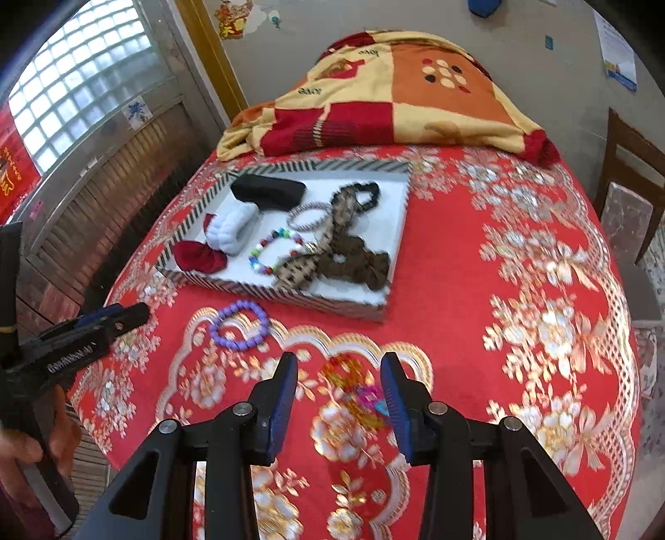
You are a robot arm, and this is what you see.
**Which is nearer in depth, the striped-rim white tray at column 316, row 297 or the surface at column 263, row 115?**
The striped-rim white tray at column 316, row 297.

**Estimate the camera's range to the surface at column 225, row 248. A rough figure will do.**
30 cm.

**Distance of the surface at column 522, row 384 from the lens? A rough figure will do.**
17 cm.

